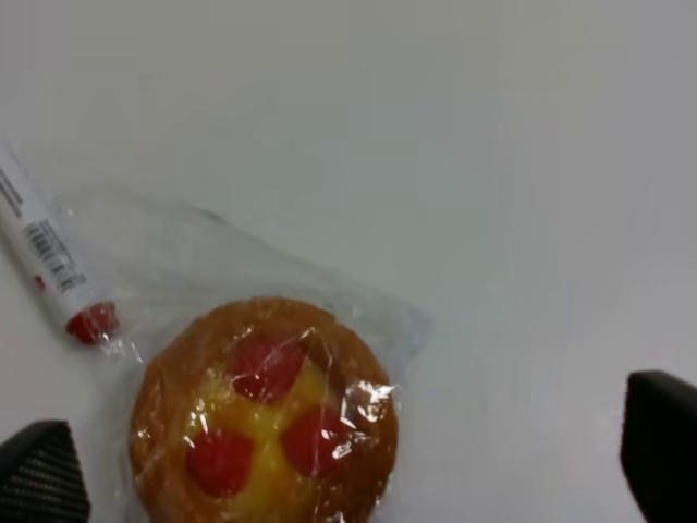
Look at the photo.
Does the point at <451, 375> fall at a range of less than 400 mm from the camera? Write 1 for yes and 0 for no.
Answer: 1
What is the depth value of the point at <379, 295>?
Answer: roughly 213 mm
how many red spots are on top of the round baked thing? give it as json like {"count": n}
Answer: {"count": 3}
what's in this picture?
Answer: a round, golden-brown baked item with a yellow and red top sits in a clear plastic wrapper on a white surface, next to a white marker with a red end, with dark gripper fingers at the edges.
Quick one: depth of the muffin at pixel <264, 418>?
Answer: roughly 175 mm
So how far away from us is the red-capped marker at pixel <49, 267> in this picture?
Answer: roughly 201 mm
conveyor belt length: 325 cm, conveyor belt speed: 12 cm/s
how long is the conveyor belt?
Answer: the conveyor belt is 325 cm long.
